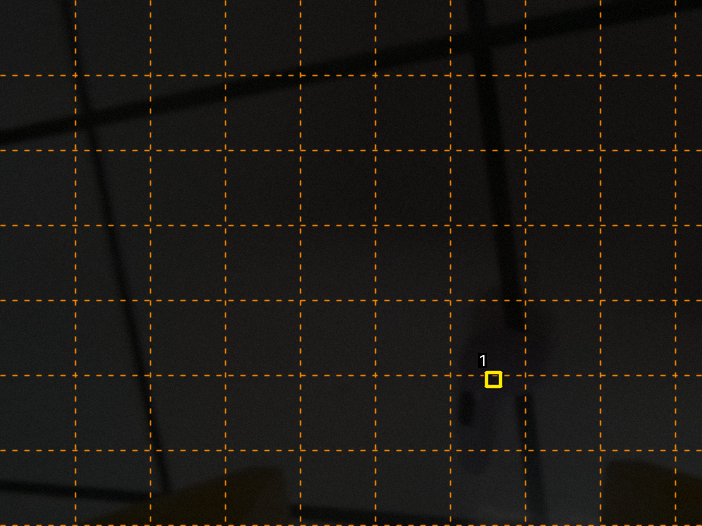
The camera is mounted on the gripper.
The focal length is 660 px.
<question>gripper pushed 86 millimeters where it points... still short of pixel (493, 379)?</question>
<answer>nope</answer>
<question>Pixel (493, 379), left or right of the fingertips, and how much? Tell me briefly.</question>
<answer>Should be 11 millimeters right.</answer>
